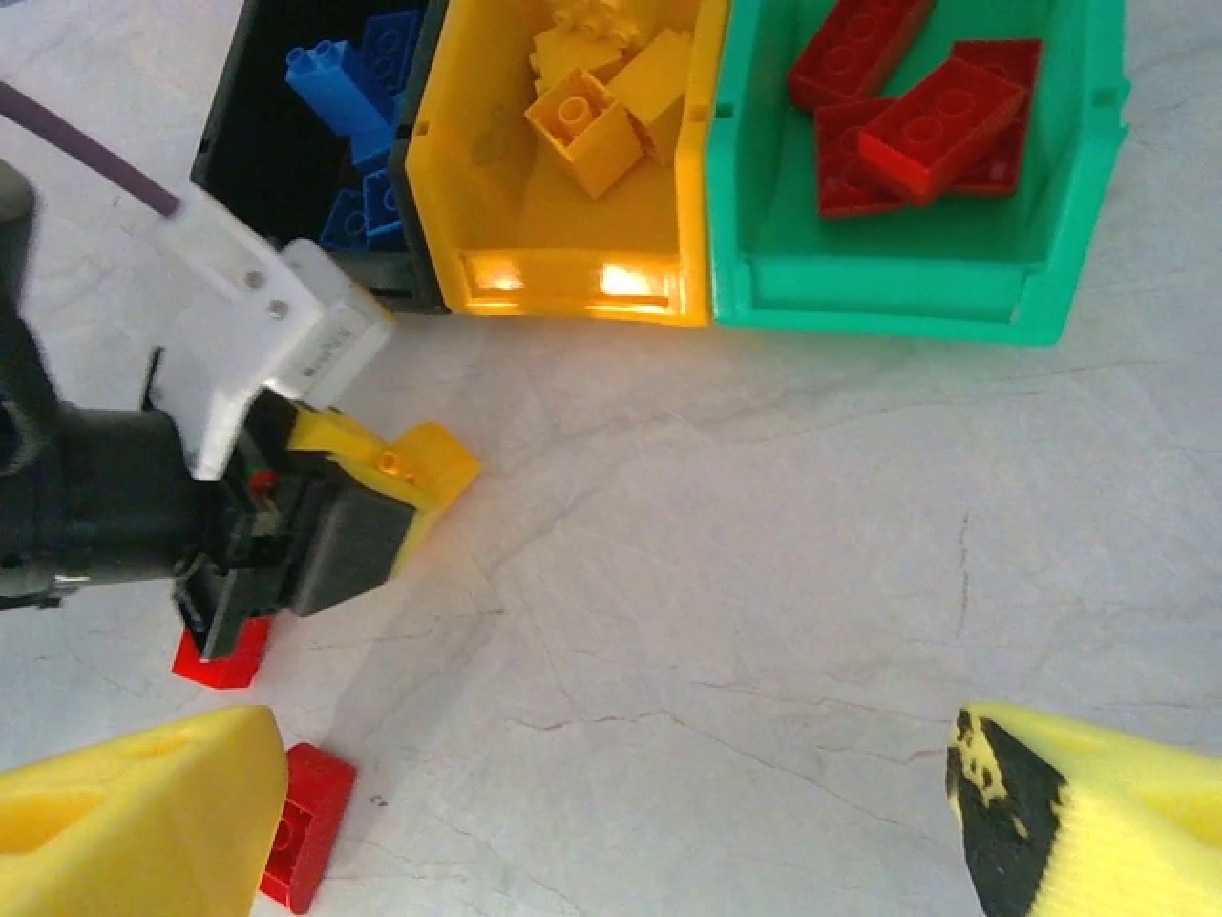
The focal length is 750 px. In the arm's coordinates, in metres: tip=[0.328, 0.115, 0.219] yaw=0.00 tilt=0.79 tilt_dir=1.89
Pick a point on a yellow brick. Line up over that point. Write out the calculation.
Yellow brick: at (579, 119)
Going straight down, the gripper lands at: (779, 697)
Gap right in the picture ≈ -0.061 m
Gap up in the picture ≈ 0.237 m
Picture right, in the arm's axes = (cos(yaw), sin(yaw)) = (cos(0.00), sin(0.00)) = (1.000, 0.000)
Picture up, in the arm's axes = (-sin(yaw), cos(yaw)) = (0.000, 1.000)
Move = gap right × picture right + gap up × picture up = -0.061 × (1.000, 0.000) + 0.237 × (0.000, 1.000) = (-0.061, 0.237) m
Target = tip + move = (0.328, 0.115) + (-0.061, 0.237) = (0.267, 0.352) m
Length of the move = √((-0.061)² + 0.237²) = 0.245 m
Lined up before the move (within 0.02 m)? 0.245 ≥ 0.02, so no
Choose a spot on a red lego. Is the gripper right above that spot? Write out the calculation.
Red lego: at (863, 39)
Going straight down, the gripper lands at: (779, 697)
Gap right in the picture ≈ 0.056 m
Gap up in the picture ≈ 0.257 m
Picture right, in the arm's axes = (cos(yaw), sin(yaw)) = (cos(0.00), sin(0.00)) = (1.000, 0.000)
Picture up, in the arm's axes = (-sin(yaw), cos(yaw)) = (0.000, 1.000)
Move = gap right × picture right + gap up × picture up = 0.056 × (1.000, 0.000) + 0.257 × (0.000, 1.000) = (0.056, 0.257) m
Target = tip + move = (0.328, 0.115) + (0.056, 0.257) = (0.384, 0.372) m
Length of the move = √(0.056² + 0.257²) = 0.263 m
Lined up (within 0.02 m)? 0.263 ≥ 0.02, so no
